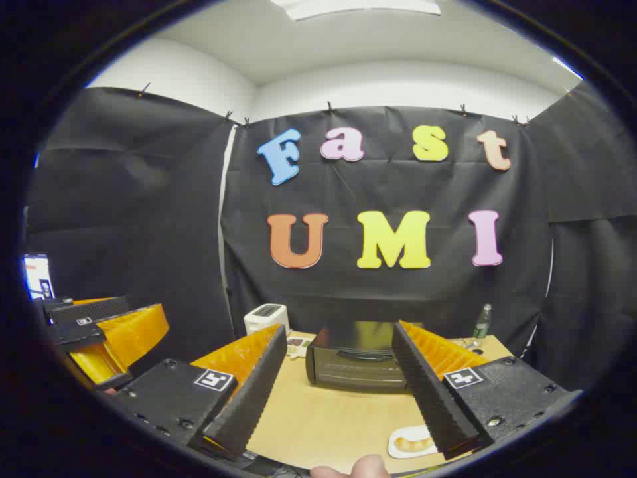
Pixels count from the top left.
camera-nearest of the spot at (424, 347) and the spot at (455, 217) - The spot at (424, 347)
distance camera to the spot at (473, 129) - 85 cm
range the spot at (473, 129) to the spot at (315, 238) - 121 cm
